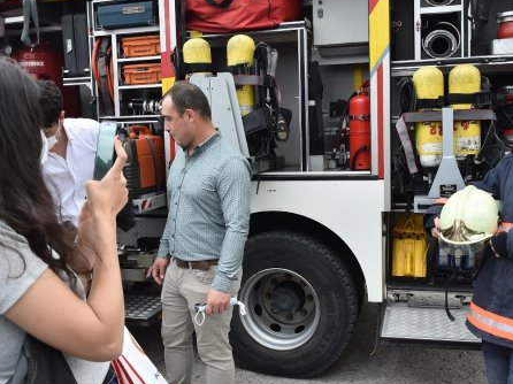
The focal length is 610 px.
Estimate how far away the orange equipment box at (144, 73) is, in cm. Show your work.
Opposite edges: (121, 75), (161, 72)
True size ~ 27.5 cm
Size in the image = sqrt((161 - 121)**2 + (75 - 72)**2) = 40 px
Depth = focal length * true size / size in the image = 610 * 27.5 / 40 = 419.4 cm
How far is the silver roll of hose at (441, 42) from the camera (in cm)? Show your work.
Opposite edges: (421, 43), (460, 43)
True size ~ 23.2 cm
Size in the image = 460 - 421 = 39 px
Depth = focal length * true size / size in the image = 610 * 23.2 / 39 = 362.9 cm
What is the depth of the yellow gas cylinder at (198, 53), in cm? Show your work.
Opposite edges: (196, 35), (196, 73)
True size ~ 22.6 cm
Size in the image = 73 - 35 = 38 px
Depth = focal length * true size / size in the image = 610 * 22.6 / 38 = 362.8 cm
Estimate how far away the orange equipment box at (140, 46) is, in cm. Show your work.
Opposite edges: (121, 48), (160, 45)
True size ~ 26.7 cm
Size in the image = sqrt((160 - 121)**2 + (48 - 45)**2) = 39 px
Depth = focal length * true size / size in the image = 610 * 26.7 / 39 = 417.6 cm
